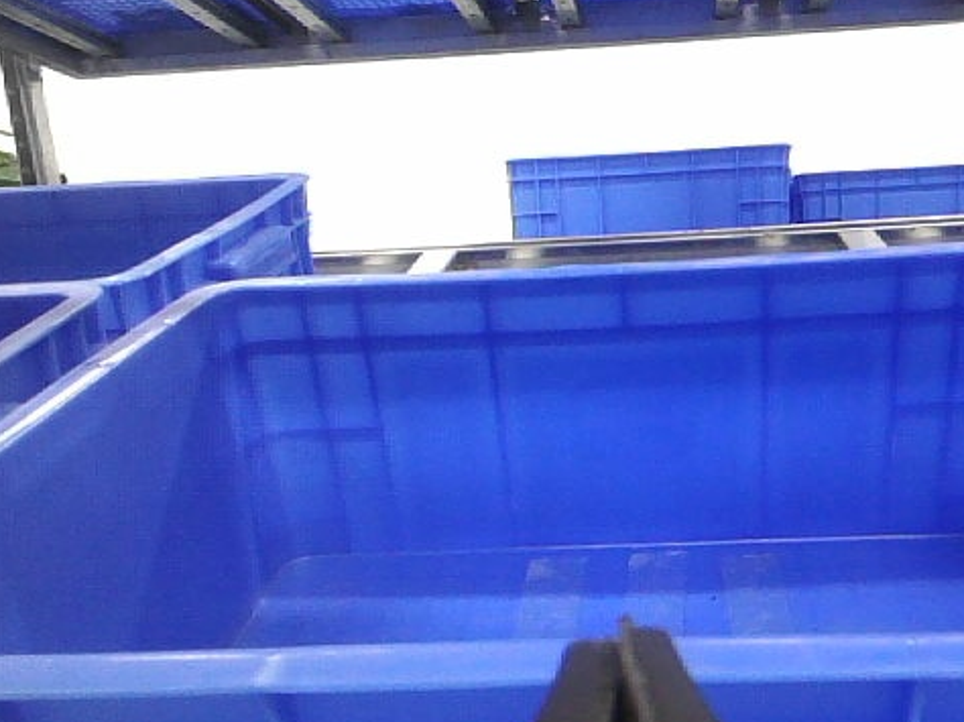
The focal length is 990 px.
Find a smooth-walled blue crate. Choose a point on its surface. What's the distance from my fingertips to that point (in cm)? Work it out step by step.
Where the fingertips would meet: at (619, 708), depth: about 11.7 cm
Smooth-walled blue crate: at (712, 186), depth: about 140.3 cm
Ahead = object depth - fingertip depth = 140.3 - 11.7 = 128.6 cm
Right of the fingertips: about 13.8 cm
Down from the fingertips: about -38.7 cm
Distance = sqrt(ahead^2 + right^2 + down^2) = sqrt(128.6^2 + 13.8^2 + (-38.7)^2) = 135.0 cm
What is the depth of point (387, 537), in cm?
54.5
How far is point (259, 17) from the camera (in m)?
1.853
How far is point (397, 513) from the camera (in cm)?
53.9
